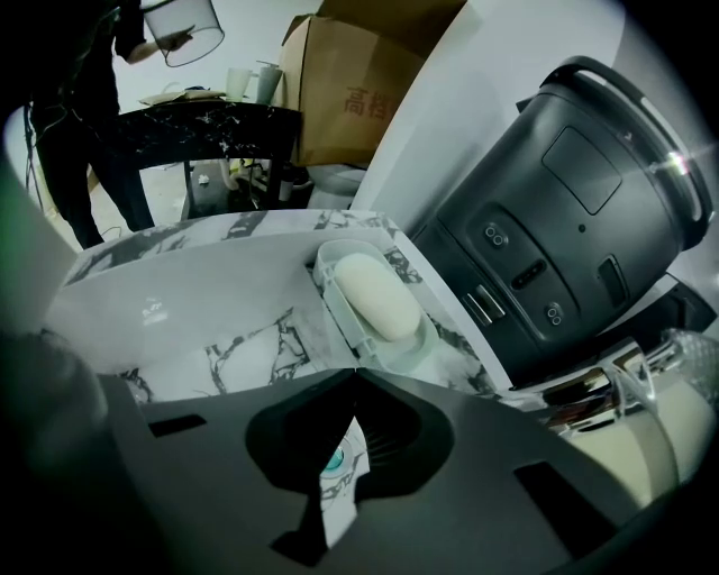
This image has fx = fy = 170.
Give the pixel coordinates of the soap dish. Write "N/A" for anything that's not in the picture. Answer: (418, 344)
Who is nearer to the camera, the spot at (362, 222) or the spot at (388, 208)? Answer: The spot at (362, 222).
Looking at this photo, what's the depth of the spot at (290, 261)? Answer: 0.139 m.
